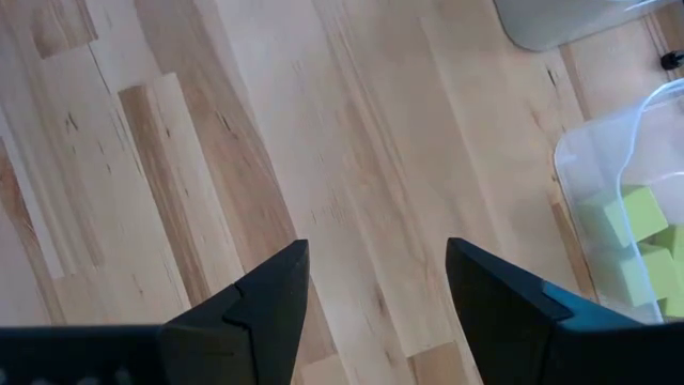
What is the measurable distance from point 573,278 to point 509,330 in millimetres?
221

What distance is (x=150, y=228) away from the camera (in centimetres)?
24.5

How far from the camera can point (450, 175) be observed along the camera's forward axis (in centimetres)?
24.8

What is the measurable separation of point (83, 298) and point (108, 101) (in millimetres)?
142

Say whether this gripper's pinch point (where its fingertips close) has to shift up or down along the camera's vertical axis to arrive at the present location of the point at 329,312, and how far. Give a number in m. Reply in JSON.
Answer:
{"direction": "down", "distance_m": 0.067}

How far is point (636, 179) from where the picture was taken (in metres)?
0.250

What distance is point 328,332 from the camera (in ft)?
0.807

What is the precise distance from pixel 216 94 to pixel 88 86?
0.093m

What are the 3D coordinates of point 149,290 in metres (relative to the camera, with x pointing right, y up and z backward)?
(-0.142, -0.070, -0.245)

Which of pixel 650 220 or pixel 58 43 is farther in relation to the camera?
pixel 58 43

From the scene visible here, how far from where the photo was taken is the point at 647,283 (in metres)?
0.193

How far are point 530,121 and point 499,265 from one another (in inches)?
7.96

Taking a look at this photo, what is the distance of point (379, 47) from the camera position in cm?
24.8

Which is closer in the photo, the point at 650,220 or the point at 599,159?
the point at 650,220

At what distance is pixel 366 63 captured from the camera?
248mm

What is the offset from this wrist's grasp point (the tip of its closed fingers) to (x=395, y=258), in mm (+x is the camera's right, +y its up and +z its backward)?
(23, -28, -138)

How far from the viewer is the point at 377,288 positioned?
9.71 inches

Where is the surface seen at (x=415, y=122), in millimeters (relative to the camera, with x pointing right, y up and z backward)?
(47, 50, -248)

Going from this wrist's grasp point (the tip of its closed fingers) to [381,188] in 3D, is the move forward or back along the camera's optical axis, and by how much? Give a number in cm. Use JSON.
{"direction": "forward", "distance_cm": 13.8}

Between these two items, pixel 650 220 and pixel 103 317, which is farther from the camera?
pixel 103 317

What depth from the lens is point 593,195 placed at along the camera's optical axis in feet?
0.802

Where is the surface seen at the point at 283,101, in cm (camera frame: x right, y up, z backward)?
(-4.6, 6.5, -24.7)

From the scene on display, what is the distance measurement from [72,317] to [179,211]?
10.7 cm

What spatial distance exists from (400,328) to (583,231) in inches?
5.90

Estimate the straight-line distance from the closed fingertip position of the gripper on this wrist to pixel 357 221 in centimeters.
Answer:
13.8
